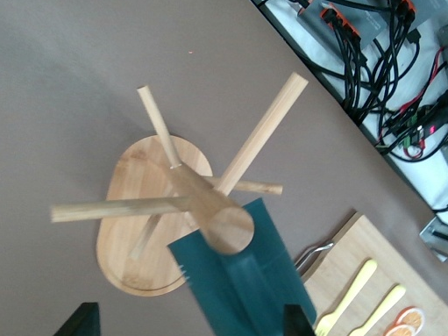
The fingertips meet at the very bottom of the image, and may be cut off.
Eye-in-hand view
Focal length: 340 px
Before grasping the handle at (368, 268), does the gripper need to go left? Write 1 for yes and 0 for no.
0

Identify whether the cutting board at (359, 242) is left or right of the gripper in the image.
From what I can see, right.

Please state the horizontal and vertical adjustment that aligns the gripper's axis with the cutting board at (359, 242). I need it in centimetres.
Move 23.3 cm right and 3.7 cm down.

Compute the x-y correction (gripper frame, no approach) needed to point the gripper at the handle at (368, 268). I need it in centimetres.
Shift 25.1 cm right and 7.9 cm down.

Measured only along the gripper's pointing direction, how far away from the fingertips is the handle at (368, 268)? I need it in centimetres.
Roughly 35.4 cm.

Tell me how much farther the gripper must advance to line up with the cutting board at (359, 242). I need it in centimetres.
Still 35.0 cm.

